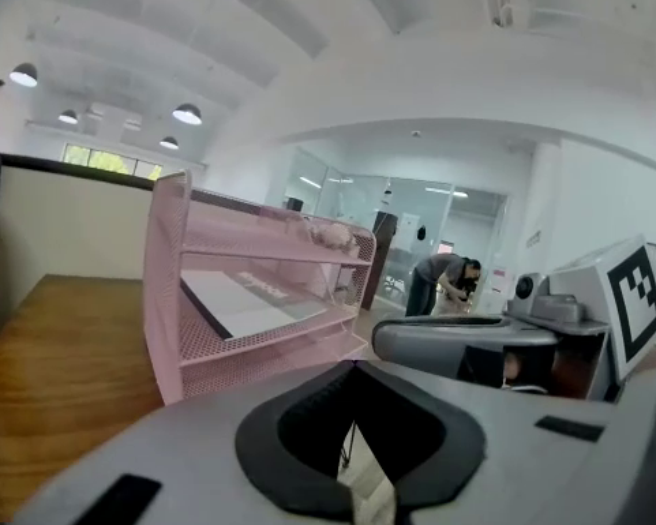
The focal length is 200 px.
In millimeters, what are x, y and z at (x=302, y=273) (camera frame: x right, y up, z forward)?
(-46, -20, 368)

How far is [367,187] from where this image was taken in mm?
3924

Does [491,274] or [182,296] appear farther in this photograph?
[491,274]

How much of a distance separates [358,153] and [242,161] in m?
2.303

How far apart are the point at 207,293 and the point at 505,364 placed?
0.291 meters

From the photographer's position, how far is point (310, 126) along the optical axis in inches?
91.95

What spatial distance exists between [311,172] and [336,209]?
95.6 centimetres

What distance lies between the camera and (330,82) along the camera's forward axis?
84.24 inches

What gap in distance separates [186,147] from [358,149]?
4459mm

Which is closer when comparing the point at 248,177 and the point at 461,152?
the point at 461,152

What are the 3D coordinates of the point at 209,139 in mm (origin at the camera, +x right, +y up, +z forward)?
(-3245, 3237, 4713)

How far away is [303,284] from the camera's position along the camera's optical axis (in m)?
0.362

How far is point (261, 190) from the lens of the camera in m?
3.197

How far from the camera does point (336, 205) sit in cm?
436.0

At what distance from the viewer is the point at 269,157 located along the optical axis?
10.110ft

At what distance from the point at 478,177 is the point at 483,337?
3.564 metres

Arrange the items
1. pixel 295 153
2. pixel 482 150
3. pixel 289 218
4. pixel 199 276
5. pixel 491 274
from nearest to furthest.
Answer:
pixel 199 276 → pixel 289 218 → pixel 491 274 → pixel 482 150 → pixel 295 153

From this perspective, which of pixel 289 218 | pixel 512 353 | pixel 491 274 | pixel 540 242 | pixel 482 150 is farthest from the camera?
pixel 482 150

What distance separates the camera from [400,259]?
3.538 metres

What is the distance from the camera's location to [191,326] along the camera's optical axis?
0.552 ft

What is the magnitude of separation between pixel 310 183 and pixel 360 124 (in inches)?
83.29

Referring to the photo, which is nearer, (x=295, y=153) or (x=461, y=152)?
(x=461, y=152)

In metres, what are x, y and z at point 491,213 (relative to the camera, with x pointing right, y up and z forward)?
(2.601, 0.794, 2.644)
